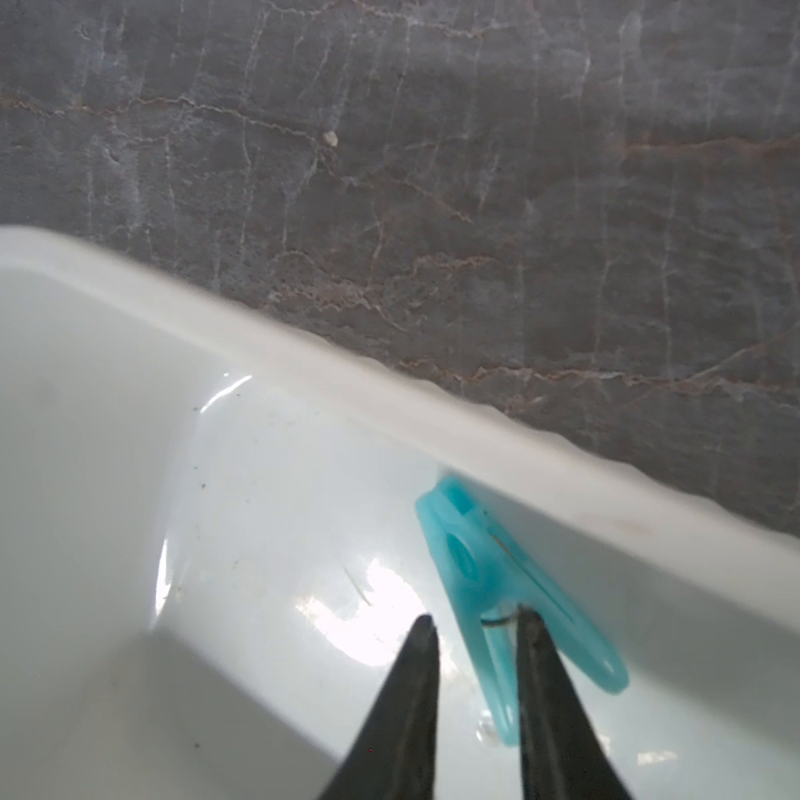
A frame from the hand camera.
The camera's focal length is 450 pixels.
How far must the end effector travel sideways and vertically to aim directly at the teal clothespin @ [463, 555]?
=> left: 0.1 centimeters, up: 1.1 centimeters
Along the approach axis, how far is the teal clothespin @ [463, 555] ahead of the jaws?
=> 1.3 centimeters
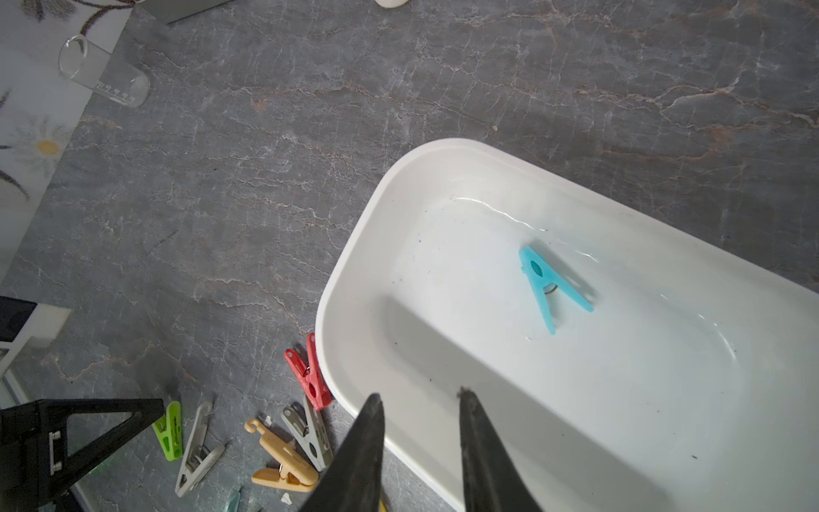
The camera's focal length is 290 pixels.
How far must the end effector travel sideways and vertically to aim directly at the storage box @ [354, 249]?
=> left: 3.8 centimeters, up: 0.9 centimeters
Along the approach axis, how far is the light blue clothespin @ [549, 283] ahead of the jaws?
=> 10.0 centimeters
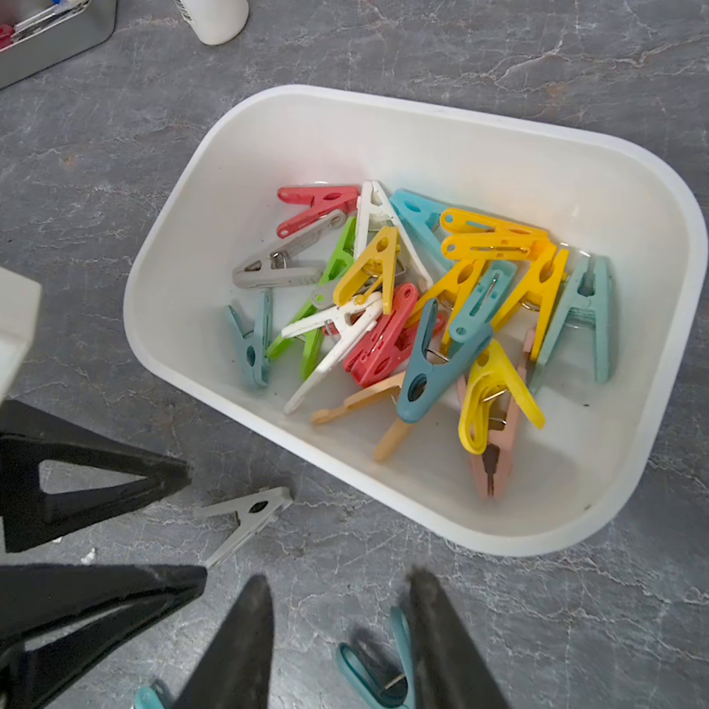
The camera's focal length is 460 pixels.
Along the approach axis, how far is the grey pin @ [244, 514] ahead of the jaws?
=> 12.4 centimeters
